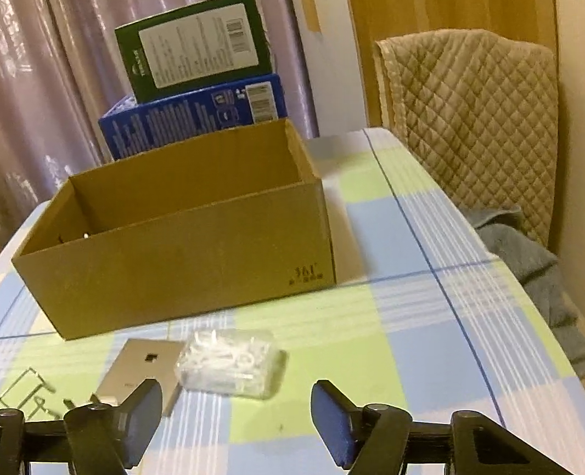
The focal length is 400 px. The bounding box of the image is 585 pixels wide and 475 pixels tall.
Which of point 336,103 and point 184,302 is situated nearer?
point 184,302

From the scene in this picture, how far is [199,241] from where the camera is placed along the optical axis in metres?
0.39

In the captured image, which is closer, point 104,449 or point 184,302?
point 104,449

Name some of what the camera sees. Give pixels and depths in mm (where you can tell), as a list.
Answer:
- grey cloth (556, 289): 690 mm
- bag (229, 363): 338 mm
- plate (141, 369)

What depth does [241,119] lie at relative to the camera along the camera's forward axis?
1.912ft

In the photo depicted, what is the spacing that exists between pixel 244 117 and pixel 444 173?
0.44 metres

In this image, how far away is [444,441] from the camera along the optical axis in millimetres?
81

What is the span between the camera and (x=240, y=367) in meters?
0.33

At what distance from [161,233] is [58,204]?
0.23m

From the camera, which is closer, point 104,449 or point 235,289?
point 104,449

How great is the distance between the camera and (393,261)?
46.8 centimetres

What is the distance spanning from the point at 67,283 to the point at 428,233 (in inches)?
16.91

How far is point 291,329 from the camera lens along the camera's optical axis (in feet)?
1.32

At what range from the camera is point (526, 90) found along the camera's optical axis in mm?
725

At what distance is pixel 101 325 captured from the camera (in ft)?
1.41

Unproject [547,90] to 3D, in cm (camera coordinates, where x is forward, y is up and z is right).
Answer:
(72.3, 33.1, 55.6)

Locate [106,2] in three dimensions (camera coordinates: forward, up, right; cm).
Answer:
(126.9, 92.8, -65.9)

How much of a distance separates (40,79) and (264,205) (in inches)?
61.17
